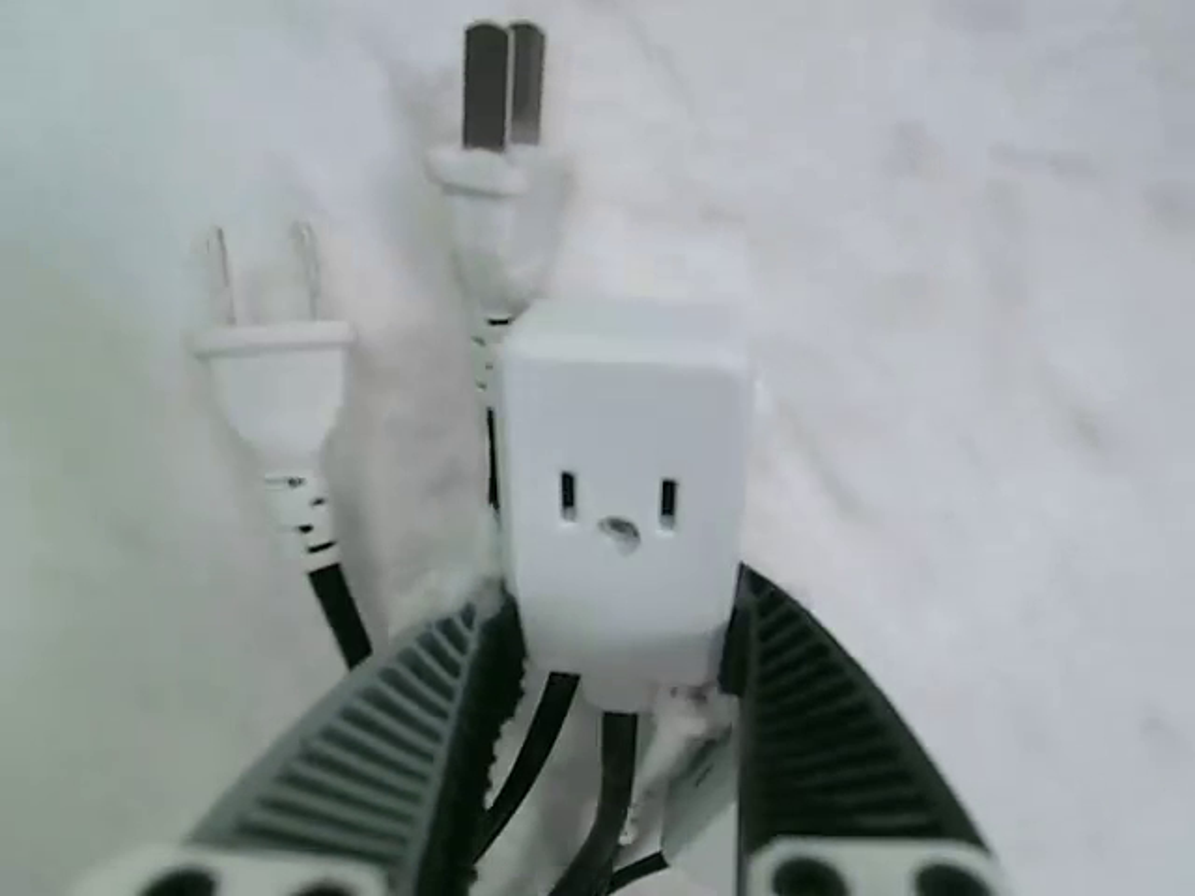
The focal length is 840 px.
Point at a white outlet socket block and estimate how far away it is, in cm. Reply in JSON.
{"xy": [624, 396], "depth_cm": 9.8}
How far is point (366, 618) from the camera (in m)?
0.159
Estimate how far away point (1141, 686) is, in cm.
14.9
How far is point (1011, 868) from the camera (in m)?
0.164
